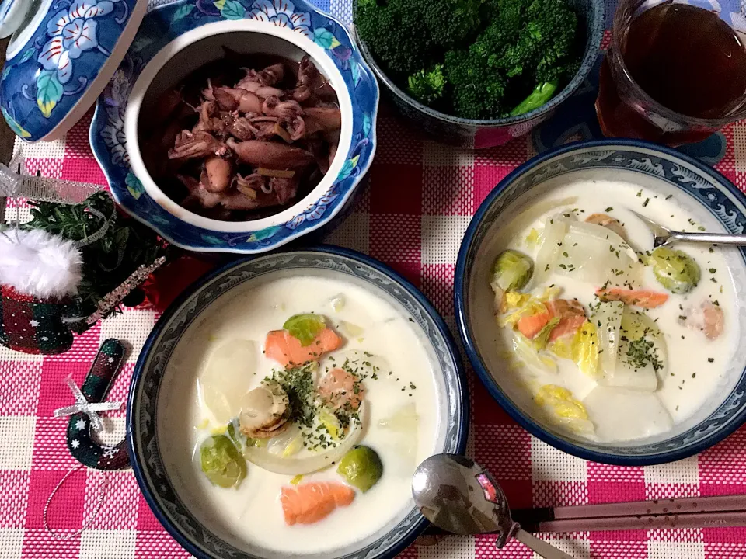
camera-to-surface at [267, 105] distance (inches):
17.9
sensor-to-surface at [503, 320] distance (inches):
18.5
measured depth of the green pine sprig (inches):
16.5
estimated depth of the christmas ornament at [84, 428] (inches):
18.7
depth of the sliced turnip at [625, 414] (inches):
18.0
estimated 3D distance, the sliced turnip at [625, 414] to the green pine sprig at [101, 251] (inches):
11.3
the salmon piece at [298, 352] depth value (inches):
18.3
